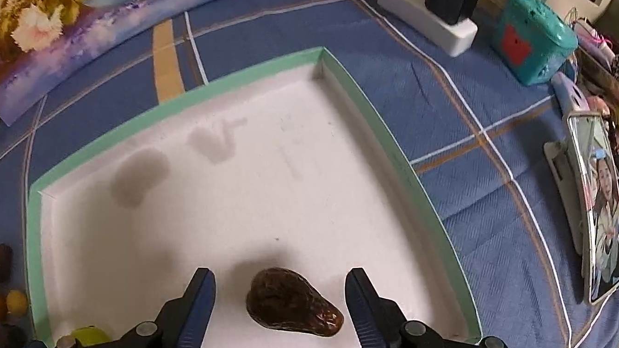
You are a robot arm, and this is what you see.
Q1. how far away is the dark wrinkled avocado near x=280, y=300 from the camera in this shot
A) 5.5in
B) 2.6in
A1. A) 5.5in

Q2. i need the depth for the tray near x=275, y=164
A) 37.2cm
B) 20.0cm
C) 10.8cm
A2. B) 20.0cm

